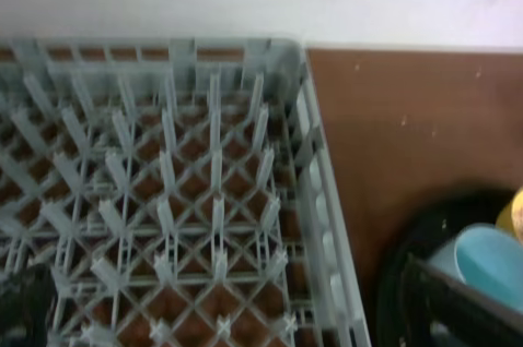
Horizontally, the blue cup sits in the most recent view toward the right.
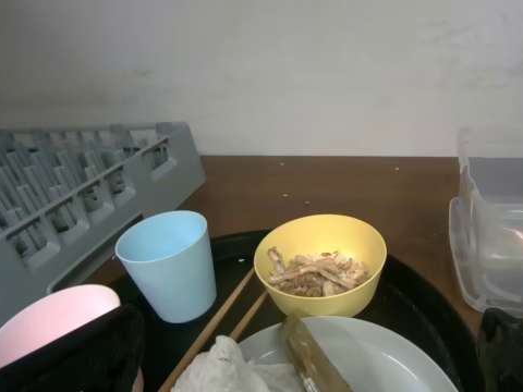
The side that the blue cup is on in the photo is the left.
